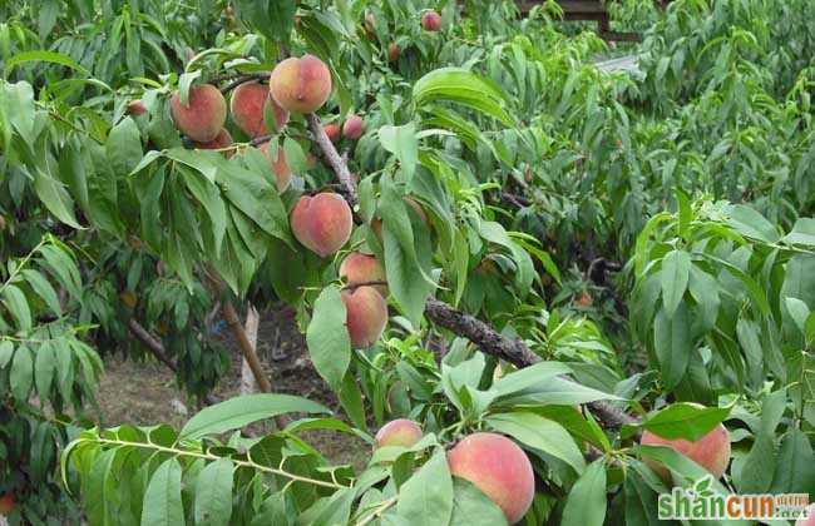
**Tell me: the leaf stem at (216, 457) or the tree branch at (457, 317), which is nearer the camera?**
It's the leaf stem.

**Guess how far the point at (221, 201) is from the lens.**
I'd say 1.37 m.

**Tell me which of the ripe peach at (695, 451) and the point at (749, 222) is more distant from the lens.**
I think the point at (749, 222).

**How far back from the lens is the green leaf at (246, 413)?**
Around 1.22 m.

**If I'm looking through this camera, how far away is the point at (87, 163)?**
Around 1.45 m.

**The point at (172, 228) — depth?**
Roughly 1.44 m from the viewpoint.

